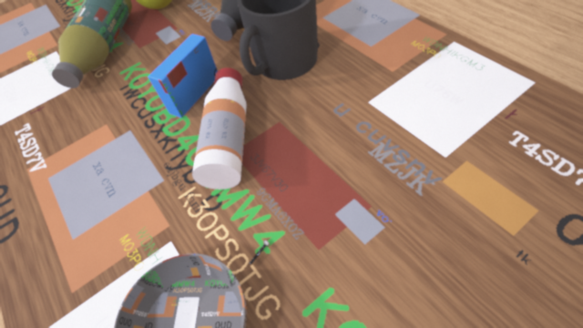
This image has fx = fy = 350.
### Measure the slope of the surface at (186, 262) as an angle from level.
78°

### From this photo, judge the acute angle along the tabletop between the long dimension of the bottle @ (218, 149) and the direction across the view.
89°

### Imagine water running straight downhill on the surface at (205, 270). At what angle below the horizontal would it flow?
66°

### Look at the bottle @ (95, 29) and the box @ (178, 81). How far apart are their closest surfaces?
0.122 meters

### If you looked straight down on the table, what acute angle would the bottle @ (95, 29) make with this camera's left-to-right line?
88°

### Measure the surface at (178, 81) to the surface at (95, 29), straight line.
0.169 meters

